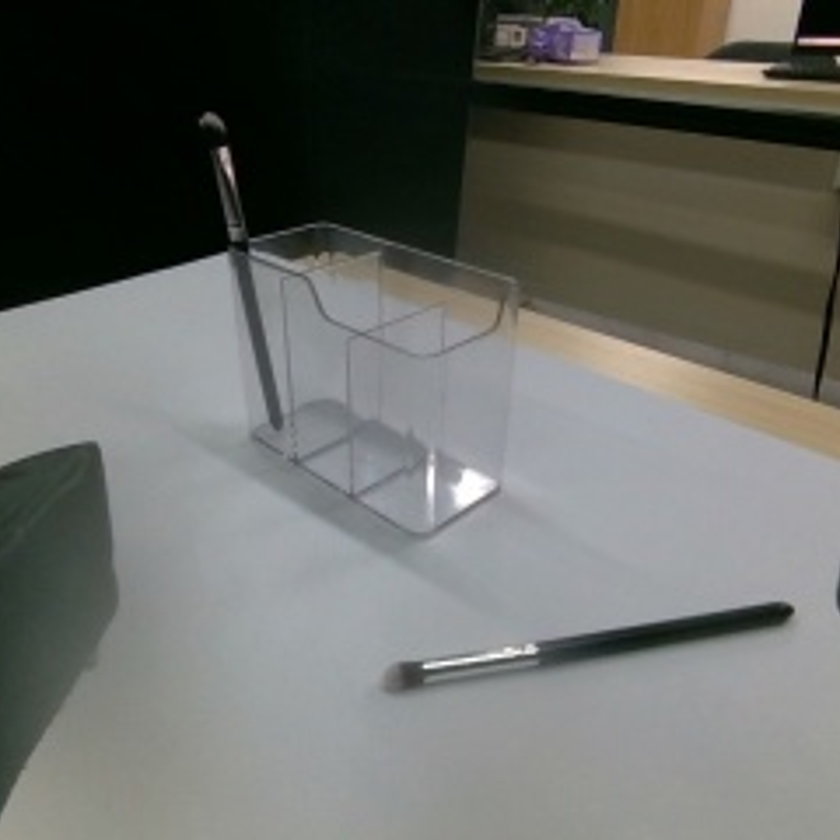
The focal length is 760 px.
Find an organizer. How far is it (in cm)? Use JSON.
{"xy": [376, 348], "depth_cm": 29.3}
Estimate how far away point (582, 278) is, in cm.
167.3
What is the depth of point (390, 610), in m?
0.286
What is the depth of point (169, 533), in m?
0.325
